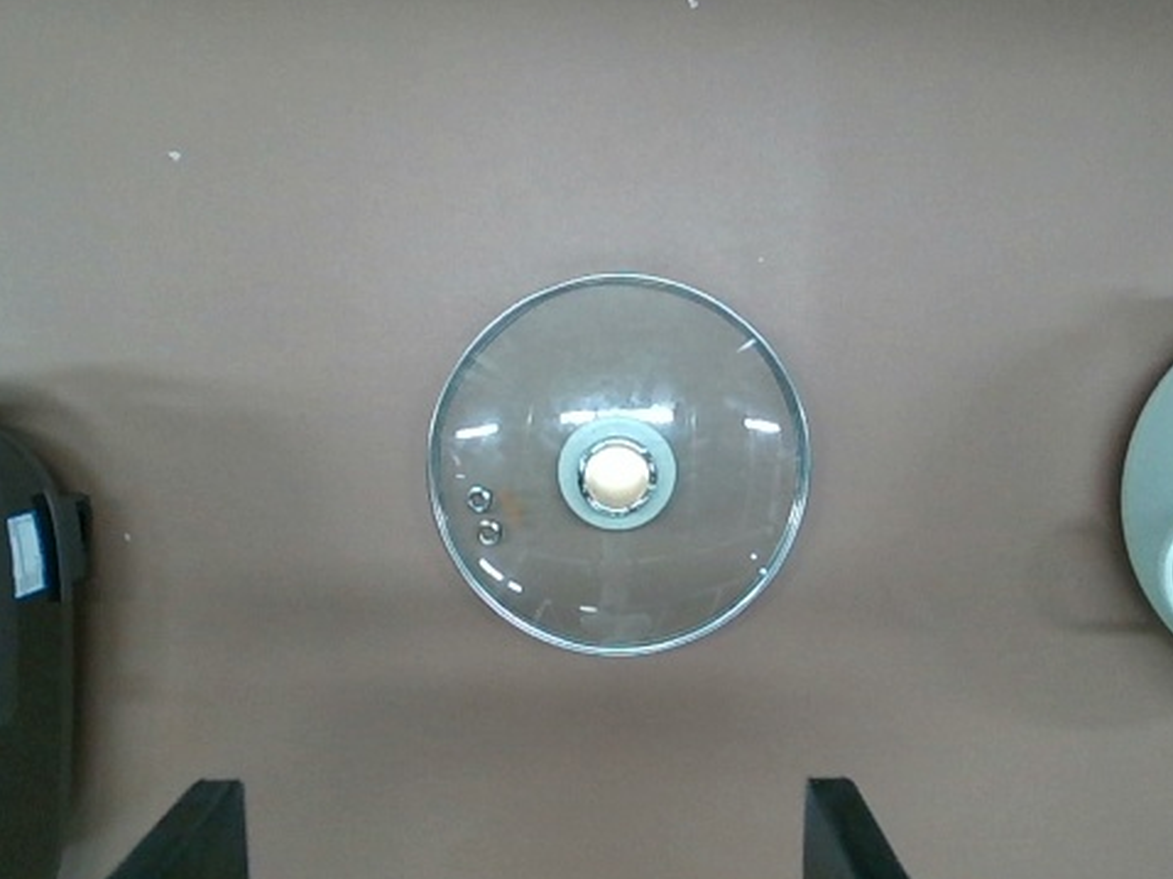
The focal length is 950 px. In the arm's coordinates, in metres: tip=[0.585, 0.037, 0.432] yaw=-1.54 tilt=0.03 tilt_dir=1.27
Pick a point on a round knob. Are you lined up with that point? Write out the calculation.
Round knob: pixel (615, 473)
Spot straight below the gripper: (591, 489)
Offset right in the image: about 0.015 m
Offset up in the image: about 0.011 m
Image right, in the arm's axes = (cos(yaw), sin(yaw)) = (cos(-1.54), sin(-1.54)) = (0.031, -1.000)
Image up, in the arm's axes = (-sin(yaw), cos(yaw)) = (1.000, 0.031)
Move = offset right * image right + offset up * image up = 0.015 * (0.031, -1.000) + 0.011 * (1.000, 0.031) = (0.011, -0.015) m
New position = tip + move = (0.585, 0.037) + (0.011, -0.015) = (0.596, 0.022) m
Length of the move = sqrt(0.011^2 + (-0.015)^2) = 0.019 m
Lined up (within 0.02 m)? 0.019 < 0.02, so yes
